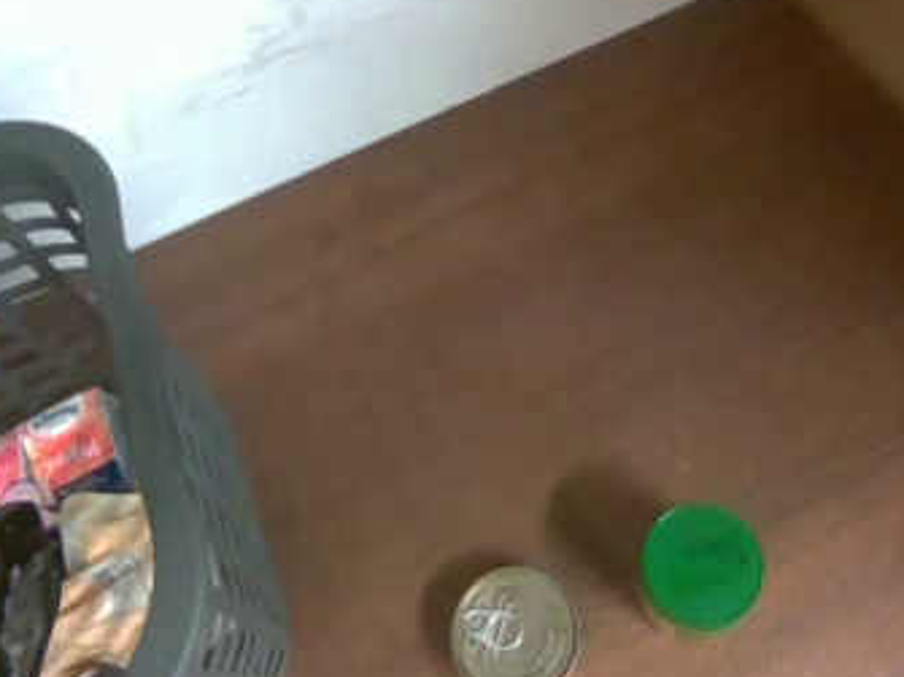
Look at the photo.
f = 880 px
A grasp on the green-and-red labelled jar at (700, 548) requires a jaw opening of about seven centimetres.
